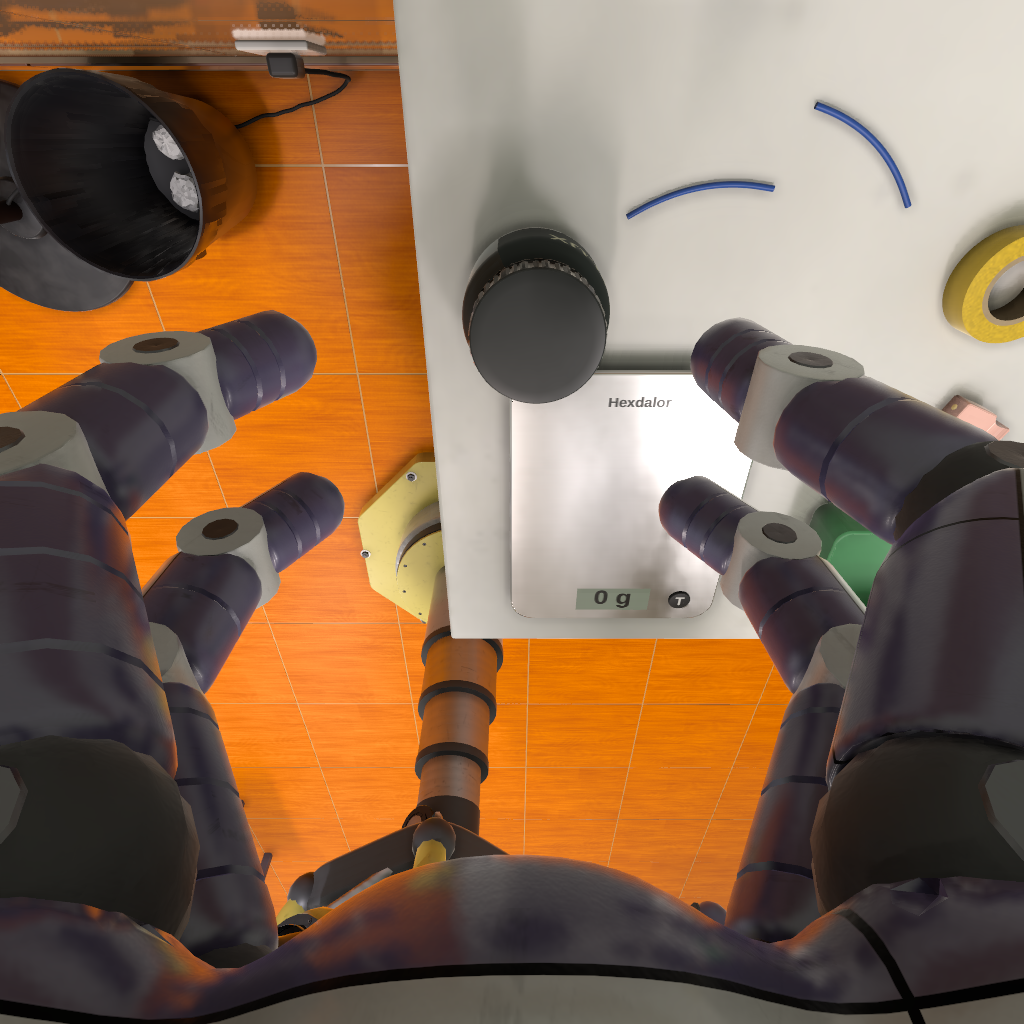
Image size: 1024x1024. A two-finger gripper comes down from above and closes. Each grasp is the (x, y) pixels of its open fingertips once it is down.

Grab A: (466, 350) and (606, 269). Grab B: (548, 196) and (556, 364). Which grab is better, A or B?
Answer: A

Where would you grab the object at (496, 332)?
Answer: [[454, 323], [620, 301]]

